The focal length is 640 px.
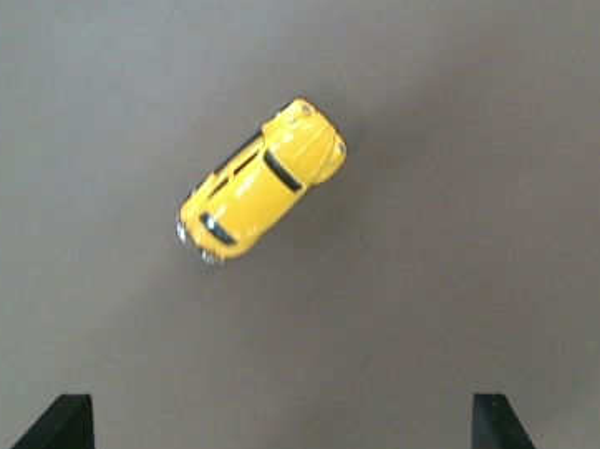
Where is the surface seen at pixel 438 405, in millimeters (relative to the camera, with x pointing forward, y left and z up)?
(448, -95, -122)

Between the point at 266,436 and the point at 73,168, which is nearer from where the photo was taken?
the point at 73,168

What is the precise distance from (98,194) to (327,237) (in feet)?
0.467

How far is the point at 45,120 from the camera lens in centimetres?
37.6

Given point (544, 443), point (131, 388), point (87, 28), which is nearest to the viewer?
point (87, 28)

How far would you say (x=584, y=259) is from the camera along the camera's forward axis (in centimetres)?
42.5

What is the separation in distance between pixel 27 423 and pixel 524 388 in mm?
330

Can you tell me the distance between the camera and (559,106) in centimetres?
39.5

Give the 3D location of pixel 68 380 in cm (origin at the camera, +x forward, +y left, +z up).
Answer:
(42.3, 14.6, -9.8)

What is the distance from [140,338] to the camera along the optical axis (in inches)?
16.50

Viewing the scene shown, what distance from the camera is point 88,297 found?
0.409m

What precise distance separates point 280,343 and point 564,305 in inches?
7.57

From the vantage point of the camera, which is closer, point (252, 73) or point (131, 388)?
point (252, 73)

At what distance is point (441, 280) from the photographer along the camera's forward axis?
1.387ft

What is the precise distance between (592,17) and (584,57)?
0.025 m

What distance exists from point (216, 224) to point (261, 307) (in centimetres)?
7.5

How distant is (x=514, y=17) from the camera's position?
37.8 centimetres

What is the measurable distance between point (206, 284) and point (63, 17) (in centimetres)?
18.0

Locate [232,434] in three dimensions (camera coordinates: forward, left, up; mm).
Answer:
(443, 44, -139)

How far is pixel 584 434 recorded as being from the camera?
46.3 centimetres

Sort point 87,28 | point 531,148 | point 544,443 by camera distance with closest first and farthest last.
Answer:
point 87,28, point 531,148, point 544,443

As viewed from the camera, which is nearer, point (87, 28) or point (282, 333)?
point (87, 28)

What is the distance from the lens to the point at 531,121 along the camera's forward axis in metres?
0.397
